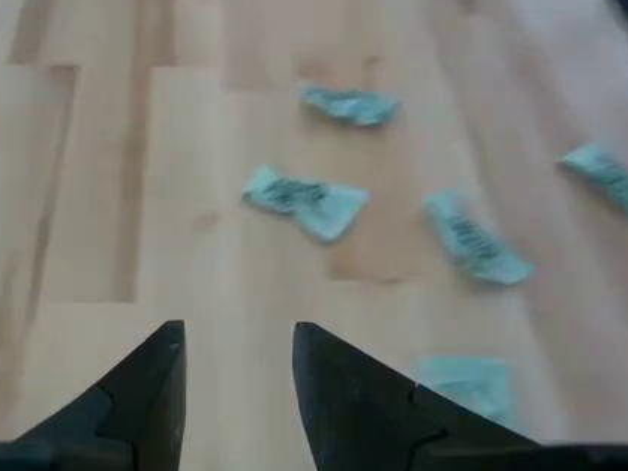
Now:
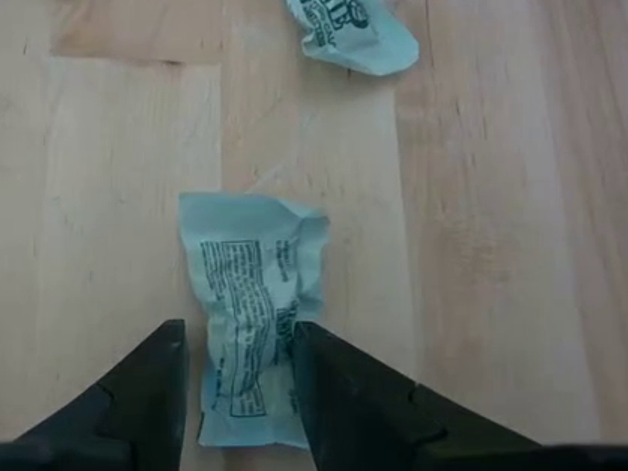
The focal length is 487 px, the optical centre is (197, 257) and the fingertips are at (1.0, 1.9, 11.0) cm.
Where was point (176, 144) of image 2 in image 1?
[404, 327]
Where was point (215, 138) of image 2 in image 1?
[423, 322]
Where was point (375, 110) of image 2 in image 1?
[510, 303]
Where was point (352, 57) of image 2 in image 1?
[492, 274]
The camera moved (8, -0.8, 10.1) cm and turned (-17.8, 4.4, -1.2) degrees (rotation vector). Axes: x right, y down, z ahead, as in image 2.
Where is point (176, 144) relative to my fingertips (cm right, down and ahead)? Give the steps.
Match in image 1: (404, 327)
Lens distortion: small
With the camera's turn undone = (404, 327) rotated by (17.8, -4.4, 1.2) degrees = (362, 178)
Disparity in x = 362 − 176 = 186 px
Pixels from centre = 362 − 197 = 165 px
Depth = (focal length × move right − pixels from centre × move ahead) / disparity = (487 × 8 − 165 × 10.1) / 186 = (3896 − 1666.5) / 186 = 2229.5 / 186 = 12.0 cm
Right of the camera = (x − centre x) × depth / focal length = (176 − 197) × 12.0 / 487 = -0.5 cm
Down from the camera = (y − centre y) × depth / focal length = (144 − 257) × 12.0 / 487 = -2.8 cm
Offset = (right, down, depth) − fingertips = (-0.5, -2.8, 12.0) − (1.0, 1.9, 11.0) = (-1.5, -4.7, 1.0) cm
Is that point where the fingertips would close? no
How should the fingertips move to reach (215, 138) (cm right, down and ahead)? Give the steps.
Match in image 1: (423, 322)
Lens distortion: small
With the camera's turn undone = (423, 322) rotated by (17.8, -4.4, 1.2) degrees = (380, 174)
Disparity in x = 380 − 215 = 165 px
Pixels from centre = 380 − 197 = 183 px
Depth = (focal length × move right − pixels from centre × move ahead) / disparity = (487 × 8 − 183 × 10.1) / 165 = (3896 − 1848.3) / 165 = 2047.7 / 165 = 12.4 cm
Right of the camera = (x − centre x) × depth / focal length = (215 − 197) × 12.4 / 487 = 0.5 cm
Down from the camera = (y − centre y) × depth / focal length = (138 − 257) × 12.4 / 487 = -3.0 cm
Offset = (right, down, depth) − fingertips = (0.5, -3.0, 12.4) − (1.0, 1.9, 11.0) = (-0.5, -4.9, 1.4) cm
Is that point where the fingertips would close? no
